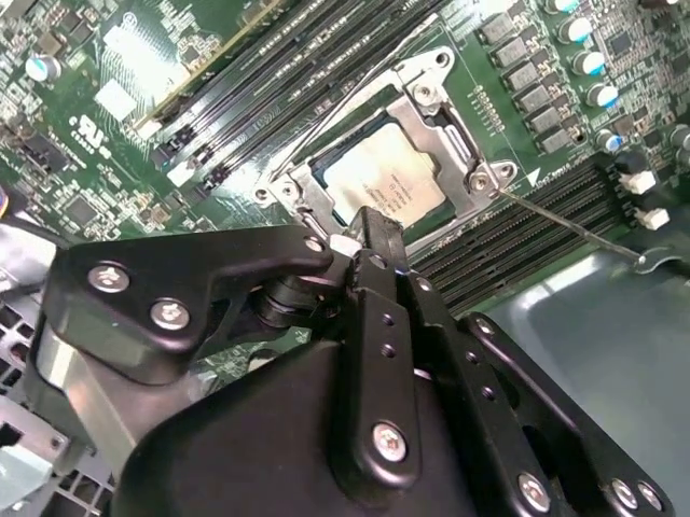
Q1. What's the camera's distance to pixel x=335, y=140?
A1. It's 18.0 cm away.

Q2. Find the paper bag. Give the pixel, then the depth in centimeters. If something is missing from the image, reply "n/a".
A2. n/a

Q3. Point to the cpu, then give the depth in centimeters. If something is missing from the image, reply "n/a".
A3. x=385, y=176, 18.4 cm

